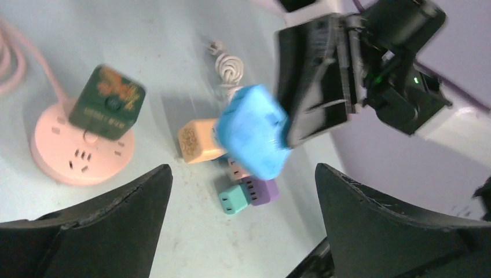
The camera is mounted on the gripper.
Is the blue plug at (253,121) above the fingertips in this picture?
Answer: yes
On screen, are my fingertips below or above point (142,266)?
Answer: above
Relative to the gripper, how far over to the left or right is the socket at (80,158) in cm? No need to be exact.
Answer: left: 18
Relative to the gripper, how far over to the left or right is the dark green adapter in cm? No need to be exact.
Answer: left: 14
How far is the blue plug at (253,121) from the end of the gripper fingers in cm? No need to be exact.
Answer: 4
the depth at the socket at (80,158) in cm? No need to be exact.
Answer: 27
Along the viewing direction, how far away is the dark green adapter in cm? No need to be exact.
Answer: 25
